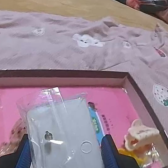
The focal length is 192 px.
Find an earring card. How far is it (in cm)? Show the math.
Location: (68, 154)
Opposite edges: (35, 159), (98, 144)
Size in the image = √((98 - 35)² + (159 - 144)²) = 65 px
Actual size ≈ 3.9 cm
Distance = focal length · actual size / size in the image = 192 · 3.9 / 65 = 11.5 cm
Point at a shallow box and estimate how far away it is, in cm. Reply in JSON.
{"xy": [35, 76], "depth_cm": 36.4}
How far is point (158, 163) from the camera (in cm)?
29.4
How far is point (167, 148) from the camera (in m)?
0.290
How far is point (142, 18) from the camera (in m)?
0.902
